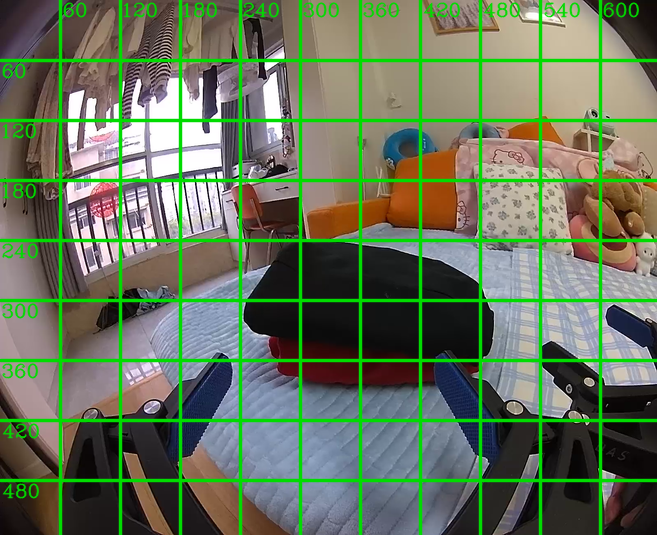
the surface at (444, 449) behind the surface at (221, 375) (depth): 9.5 cm
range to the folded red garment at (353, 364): 27.7 cm
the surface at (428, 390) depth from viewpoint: 27.3 cm
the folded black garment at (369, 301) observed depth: 25.0 cm
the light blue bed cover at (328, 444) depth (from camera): 21.7 cm
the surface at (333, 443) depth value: 21.9 cm
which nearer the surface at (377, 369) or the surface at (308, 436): The surface at (308, 436)
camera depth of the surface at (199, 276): 224.7 cm
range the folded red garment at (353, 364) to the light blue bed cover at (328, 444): 9.6 cm
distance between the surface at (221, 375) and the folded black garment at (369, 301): 17.8 cm
